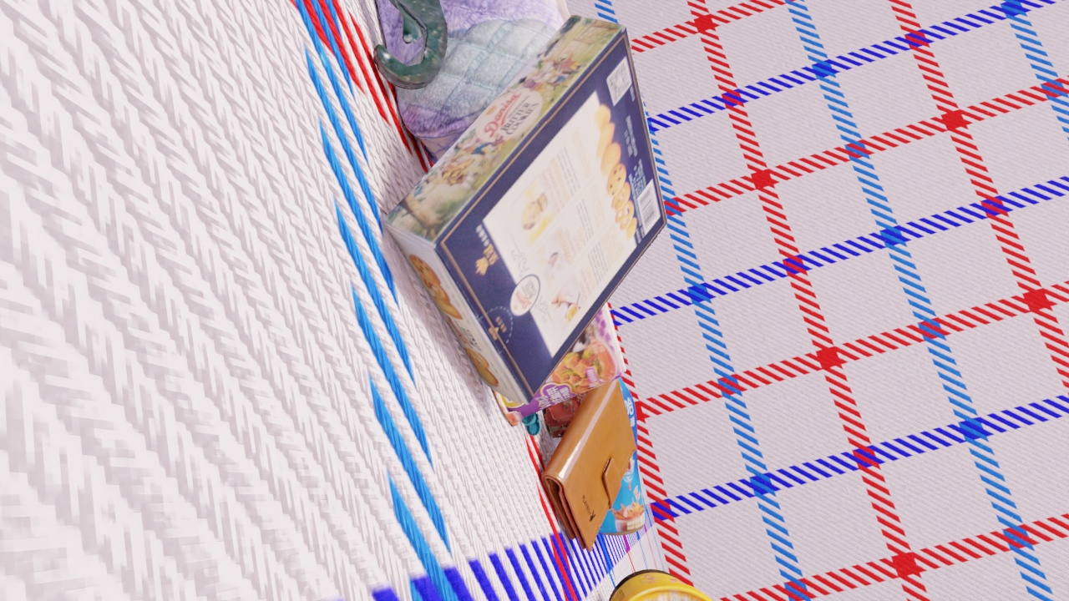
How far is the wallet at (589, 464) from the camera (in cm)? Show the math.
Edge pixels: (622, 387), (558, 518)
Physical size ≈ 13.5 cm
Size in pixels = √((622 − 558)² + (518 − 387)²) = 146 px
Focal length ≈ 770 px
Depth = focal length × physical size / size in pixels = 770 × 13.5 / 146 = 71.2 cm
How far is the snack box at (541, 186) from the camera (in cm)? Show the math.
Edge pixels: (632, 56), (423, 287)
Physical size ≈ 19.9 cm
Size in pixels = √((632 − 423)² + (287 − 56)²) = 312 px
Depth = focal length × physical size / size in pixels = 770 × 19.9 / 312 = 49.1 cm
